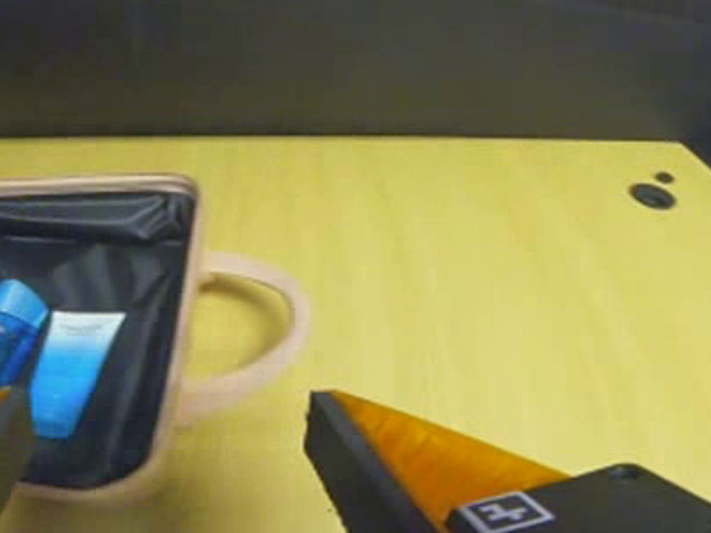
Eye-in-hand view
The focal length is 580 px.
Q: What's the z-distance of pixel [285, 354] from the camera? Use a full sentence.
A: The camera is separated from pixel [285, 354] by 32.6 cm.
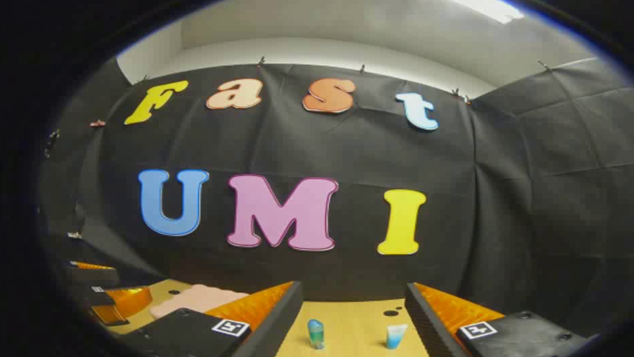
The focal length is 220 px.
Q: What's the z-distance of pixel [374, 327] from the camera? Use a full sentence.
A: The camera is separated from pixel [374, 327] by 51.1 cm.
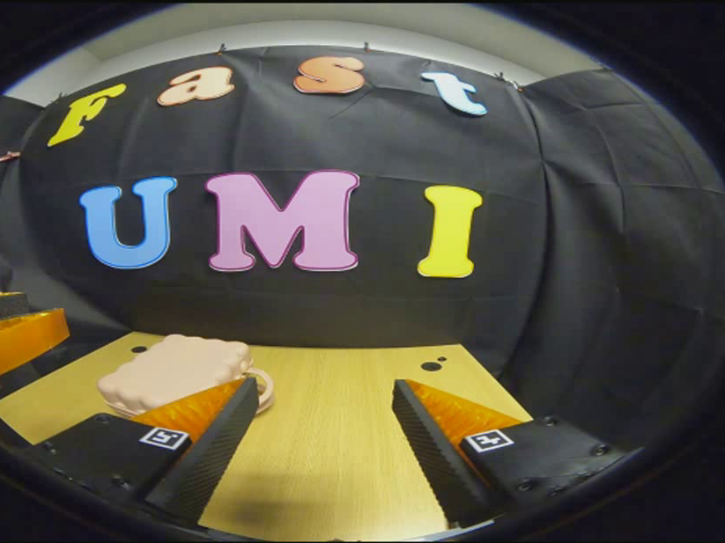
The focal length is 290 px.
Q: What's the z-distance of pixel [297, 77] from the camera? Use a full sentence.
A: The camera is separated from pixel [297, 77] by 56.3 cm.
